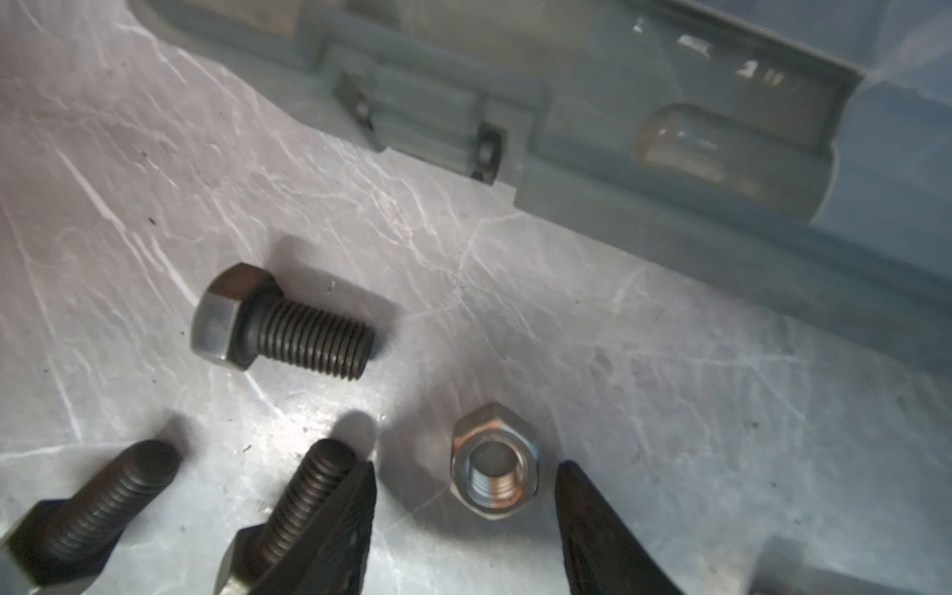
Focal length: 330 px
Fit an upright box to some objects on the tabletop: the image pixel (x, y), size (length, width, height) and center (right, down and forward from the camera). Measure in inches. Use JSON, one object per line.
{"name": "silver hex nut", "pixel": [221, 317], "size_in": [0.9, 0.5, 0.9], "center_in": [-2.4, 0.1, 3.5]}
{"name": "dark metal bolt", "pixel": [244, 314], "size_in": [1.6, 0.9, 0.9], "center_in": [-1.9, 0.4, 3.5]}

